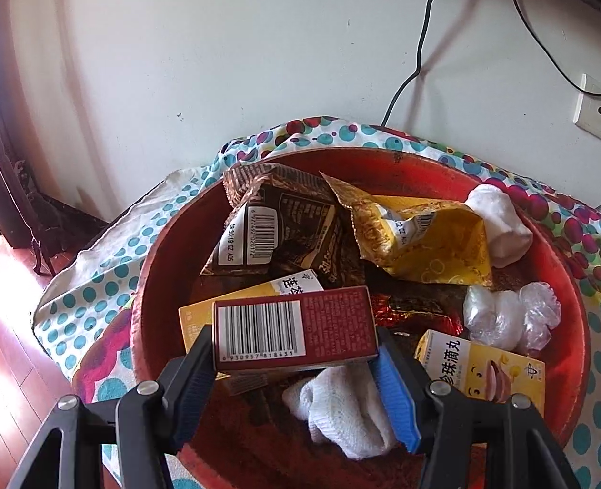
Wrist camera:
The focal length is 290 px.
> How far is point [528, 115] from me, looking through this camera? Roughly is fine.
From where the picture was taken, point [528, 115] is about 30 centimetres away.
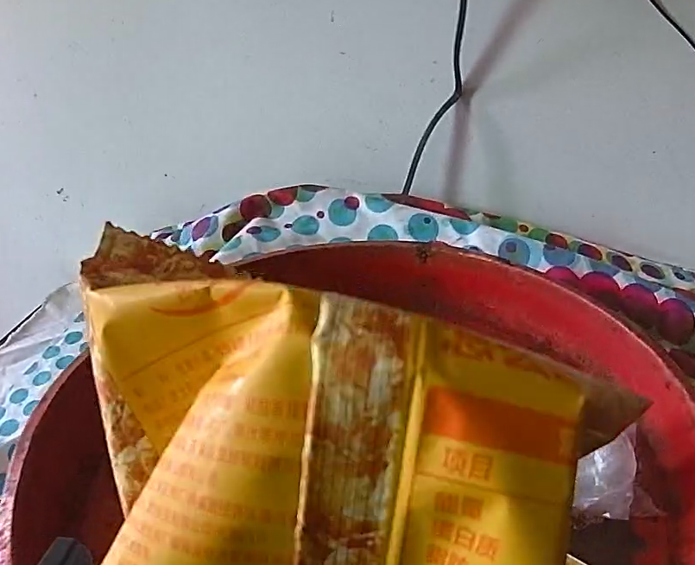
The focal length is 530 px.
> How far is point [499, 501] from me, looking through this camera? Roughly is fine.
From where the picture was taken, point [499, 501] is about 7 centimetres away.
